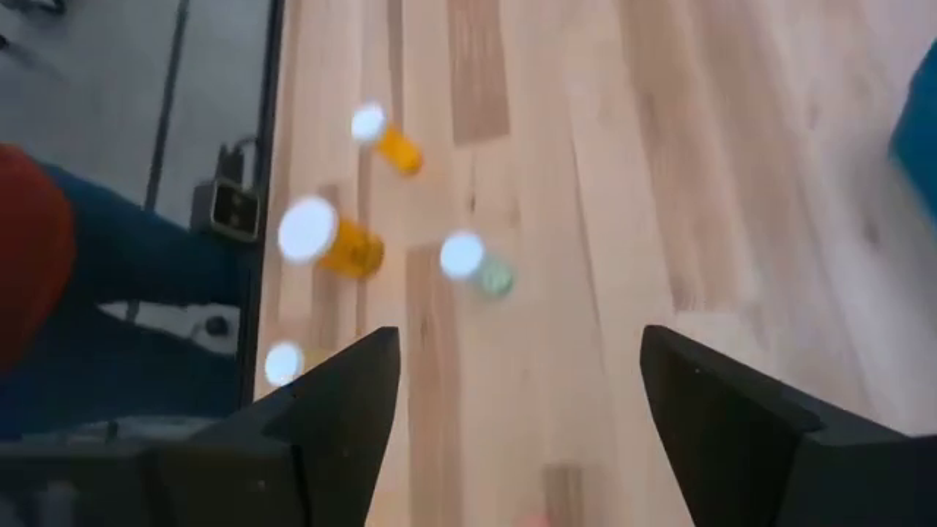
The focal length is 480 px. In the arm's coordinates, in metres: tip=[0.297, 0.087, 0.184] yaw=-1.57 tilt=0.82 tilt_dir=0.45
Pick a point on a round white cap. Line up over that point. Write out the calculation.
Round white cap: at (284, 357)
Going straight down, the gripper lands at: (633, 403)
Gap right in the picture ≈ -0.202 m
Gap up in the picture ≈ 0.028 m
Picture right, in the arm's axes = (cos(yaw), sin(yaw)) = (cos(-1.57), sin(-1.57)) = (0.001, -1.000)
Picture up, in the arm's axes = (-sin(yaw), cos(yaw)) = (1.000, 0.001)
Move = gap right * picture right + gap up * picture up = -0.202 * (0.001, -1.000) + 0.028 * (1.000, 0.001) = (0.028, 0.202) m
New position = tip + move = (0.297, 0.087) + (0.028, 0.202) = (0.325, 0.289) m
Distance to move = sqrt(0.028^2 + 0.202^2) = 0.204 m
Lined up to begin with (within 0.02 m)? 0.204 >= 0.02, so no
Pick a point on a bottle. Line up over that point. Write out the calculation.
Bottle: at (324, 239)
Going straight down, the gripper lands at: (633, 403)
Gap right in the picture ≈ -0.177 m
Gap up in the picture ≈ 0.105 m
Picture right, in the arm's axes = (cos(yaw), sin(yaw)) = (cos(-1.57), sin(-1.57)) = (0.001, -1.000)
Picture up, in the arm's axes = (-sin(yaw), cos(yaw)) = (1.000, 0.001)
Move = gap right * picture right + gap up * picture up = -0.177 * (0.001, -1.000) + 0.105 * (1.000, 0.001) = (0.105, 0.177) m
New position = tip + move = (0.297, 0.087) + (0.105, 0.177) = (0.402, 0.264) m
Distance to move = sqrt(0.105^2 + 0.177^2) = 0.206 m
Lined up to begin with (within 0.02 m)? 0.206 >= 0.02, so no
